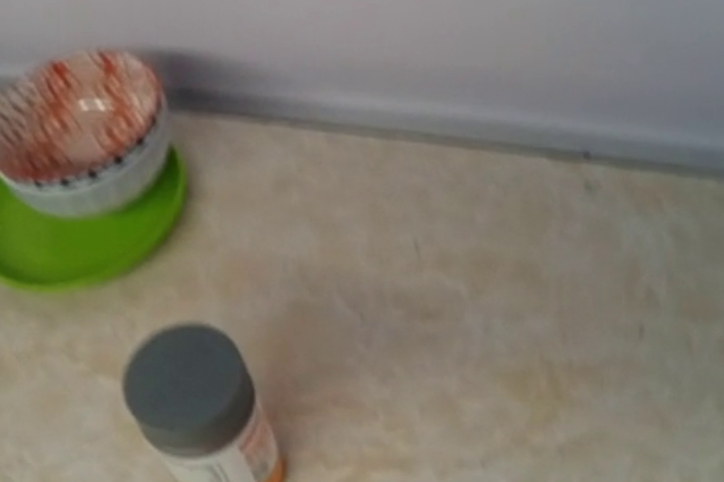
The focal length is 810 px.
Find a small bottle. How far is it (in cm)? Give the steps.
Location: (190, 389)
Opposite edges: (155, 448), (256, 398)
Span in pixels = √((256 − 155)² + (448 − 398)²) = 113 px
Physical span ≈ 4.6 cm
Distance from the camera = focal length × physical span / span in pixels = 810 × 4.6 / 113 = 33.0 cm
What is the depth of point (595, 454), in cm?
37.7
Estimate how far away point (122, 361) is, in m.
0.461
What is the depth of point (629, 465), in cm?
37.0
